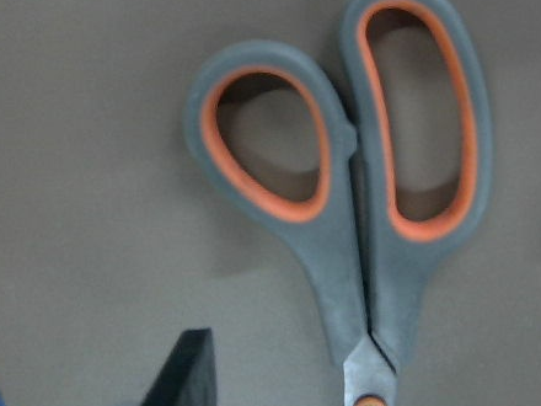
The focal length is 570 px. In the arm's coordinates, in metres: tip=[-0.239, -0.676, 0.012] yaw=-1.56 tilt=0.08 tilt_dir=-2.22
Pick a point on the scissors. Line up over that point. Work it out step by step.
Scissors: at (364, 179)
Going straight down, the gripper lands at: (384, 336)
Offset right in the image: about -0.005 m
Offset up in the image: about 0.044 m
Image right, in the arm's axes = (cos(yaw), sin(yaw)) = (cos(-1.56), sin(-1.56)) = (0.011, -1.000)
Image up, in the arm's axes = (-sin(yaw), cos(yaw)) = (1.000, 0.011)
Move = offset right * image right + offset up * image up = -0.005 * (0.011, -1.000) + 0.044 * (1.000, 0.011) = (0.044, 0.005) m
Target = tip + move = (-0.239, -0.676) + (0.044, 0.005) = (-0.195, -0.671) m
Length of the move = sqrt(0.044^2 + 0.005^2) = 0.044 m
Lined up before moving (within 0.02 m)? 0.044 >= 0.02, so no
